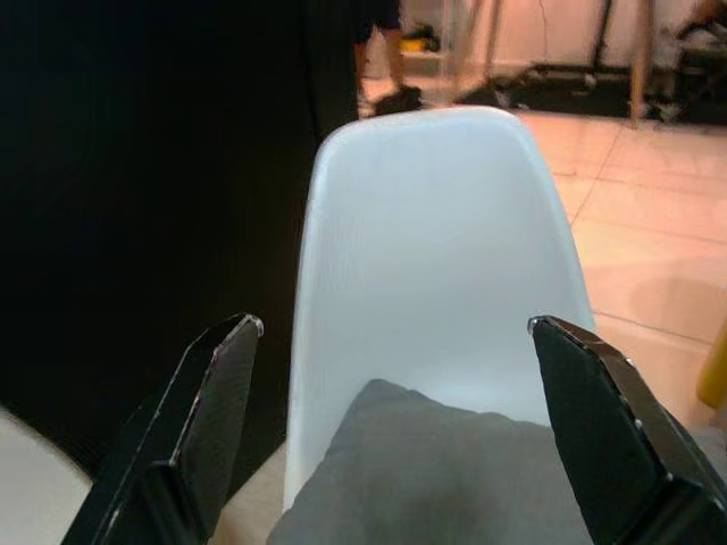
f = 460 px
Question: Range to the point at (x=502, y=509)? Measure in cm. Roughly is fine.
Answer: 39

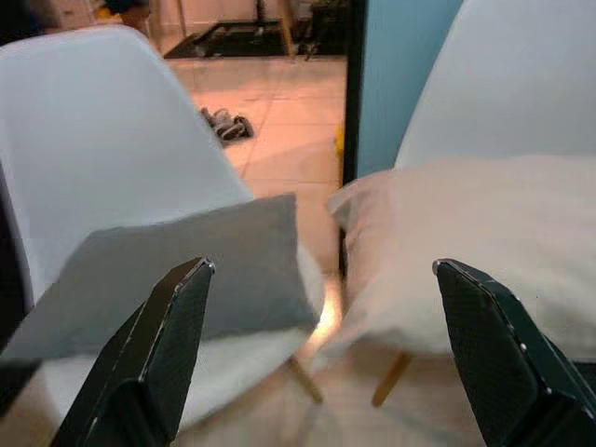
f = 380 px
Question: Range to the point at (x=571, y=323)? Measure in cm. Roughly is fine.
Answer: 41

